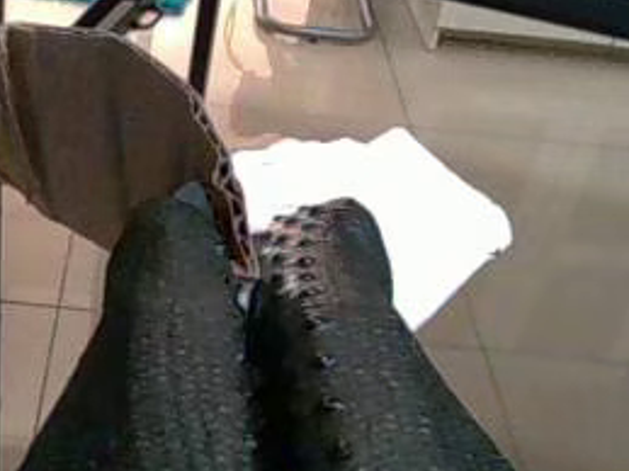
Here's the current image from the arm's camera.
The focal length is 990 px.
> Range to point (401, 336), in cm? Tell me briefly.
In this image, the depth of point (401, 336) is roughly 7.6 centimeters.
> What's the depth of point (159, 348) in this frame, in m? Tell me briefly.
The range from the camera to point (159, 348) is 0.066 meters.
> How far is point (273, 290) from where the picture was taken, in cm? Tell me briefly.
The camera is separated from point (273, 290) by 8.0 centimeters.
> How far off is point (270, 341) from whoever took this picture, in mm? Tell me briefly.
Point (270, 341) lies at roughly 73 millimeters from the camera.
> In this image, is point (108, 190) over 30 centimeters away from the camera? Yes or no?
no
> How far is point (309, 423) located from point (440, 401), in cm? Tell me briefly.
The Euclidean distance from point (309, 423) to point (440, 401) measures 1.0 centimeters.
